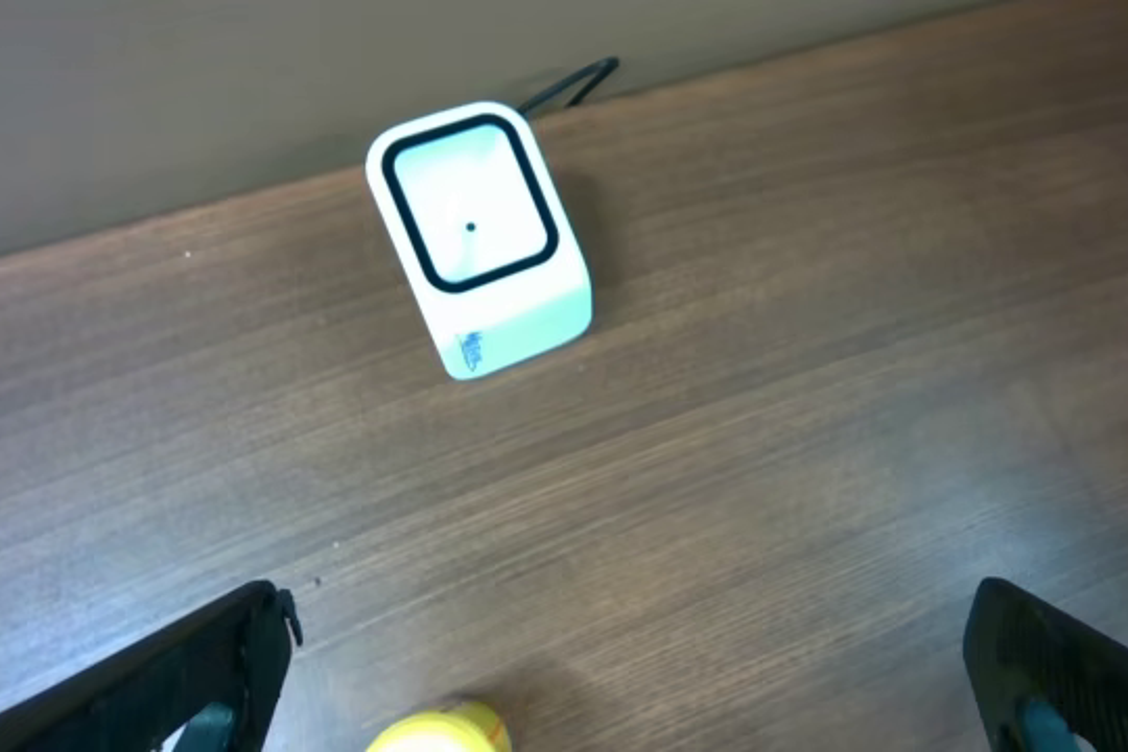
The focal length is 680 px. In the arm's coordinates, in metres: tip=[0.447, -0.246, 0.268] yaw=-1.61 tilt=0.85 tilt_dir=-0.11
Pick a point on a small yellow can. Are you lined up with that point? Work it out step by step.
Small yellow can: pixel (468, 719)
Where the gripper would land if lowered straight down: (581, 644)
Error right in the picture ~ -0.047 m
Error up in the picture ~ -0.031 m
Picture right, in the arm's axes = (cos(yaw), sin(yaw)) = (cos(-1.61), sin(-1.61)) = (-0.039, -0.999)
Picture up, in the arm's axes = (-sin(yaw), cos(yaw)) = (0.999, -0.039)
Move = error right * picture right + error up * picture up = -0.047 * (-0.039, -0.999) + (-0.031) * (0.999, -0.039) = (-0.029, 0.048) m
Target = tip + move = (0.447, -0.246) + (-0.029, 0.048) = (0.418, -0.198) m
Distance to move = sqrt((-0.029)**2 + 0.048**2) = 0.056 m
Lined up (within 0.02 m)? 0.056 >= 0.02, so no
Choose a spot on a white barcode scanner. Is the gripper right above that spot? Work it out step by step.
White barcode scanner: pixel (458, 174)
Where the gripper would land if lowered straight down: (581, 644)
Error right in the picture ~ -0.073 m
Error up in the picture ~ 0.225 m
Picture right, in the arm's axes = (cos(yaw), sin(yaw)) = (cos(-1.61), sin(-1.61)) = (-0.039, -0.999)
Picture up, in the arm's axes = (-sin(yaw), cos(yaw)) = (0.999, -0.039)
Move = error right * picture right + error up * picture up = -0.073 * (-0.039, -0.999) + 0.225 * (0.999, -0.039) = (0.228, 0.064) m
Target = tip + move = (0.447, -0.246) + (0.228, 0.064) = (0.675, -0.182) m
Distance to move = sqrt(0.228**2 + 0.064**2) = 0.237 m
Lined up (within 0.02 m)? 0.237 >= 0.02, so no
